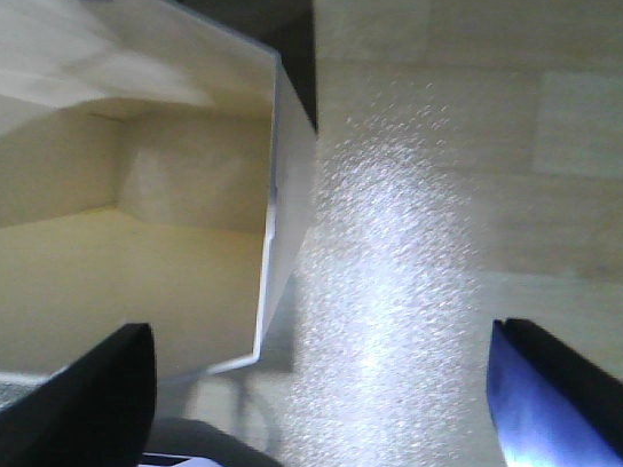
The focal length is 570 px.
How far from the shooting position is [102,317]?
0.455m

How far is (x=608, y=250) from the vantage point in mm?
723

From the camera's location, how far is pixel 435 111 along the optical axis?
2.393 feet

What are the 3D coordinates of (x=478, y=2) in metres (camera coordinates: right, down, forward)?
(0.211, -0.293, 0.711)

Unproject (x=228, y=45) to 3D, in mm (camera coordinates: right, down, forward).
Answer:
(-40, -91, 272)

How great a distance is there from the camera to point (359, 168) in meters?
0.751

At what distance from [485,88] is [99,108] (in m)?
0.469

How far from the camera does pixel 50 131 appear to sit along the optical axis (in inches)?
23.28

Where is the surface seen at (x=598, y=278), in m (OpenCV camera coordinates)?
(0.370, 0.058, 0.728)

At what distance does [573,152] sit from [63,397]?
742mm

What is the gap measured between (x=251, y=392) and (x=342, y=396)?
0.126m

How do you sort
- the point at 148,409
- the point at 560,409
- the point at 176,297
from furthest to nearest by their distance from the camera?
1. the point at 176,297
2. the point at 148,409
3. the point at 560,409

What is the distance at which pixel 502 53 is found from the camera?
2.343 ft

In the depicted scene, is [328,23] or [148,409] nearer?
[148,409]

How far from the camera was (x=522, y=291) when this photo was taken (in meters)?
0.739

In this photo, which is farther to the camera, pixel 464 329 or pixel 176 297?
pixel 464 329

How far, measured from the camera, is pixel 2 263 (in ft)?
1.681

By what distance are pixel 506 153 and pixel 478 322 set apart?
0.224m

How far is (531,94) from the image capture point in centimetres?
71.5

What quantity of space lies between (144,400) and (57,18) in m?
0.269

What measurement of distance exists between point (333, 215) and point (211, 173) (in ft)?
0.575

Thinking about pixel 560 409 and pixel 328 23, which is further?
pixel 328 23

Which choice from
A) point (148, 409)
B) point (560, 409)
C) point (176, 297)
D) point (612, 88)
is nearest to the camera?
point (560, 409)
